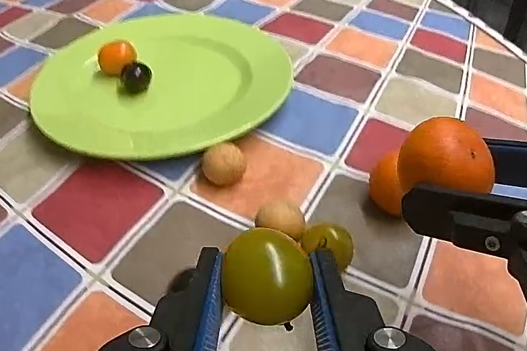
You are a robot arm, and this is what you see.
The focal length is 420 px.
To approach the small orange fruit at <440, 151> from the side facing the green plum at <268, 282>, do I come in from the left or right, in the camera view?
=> left
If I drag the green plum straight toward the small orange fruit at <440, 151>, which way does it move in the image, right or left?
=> right
